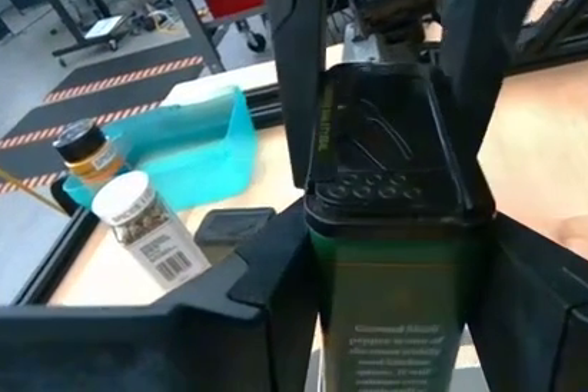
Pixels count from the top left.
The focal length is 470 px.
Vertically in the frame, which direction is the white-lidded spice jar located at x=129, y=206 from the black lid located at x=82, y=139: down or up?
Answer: down
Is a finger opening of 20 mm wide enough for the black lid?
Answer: no
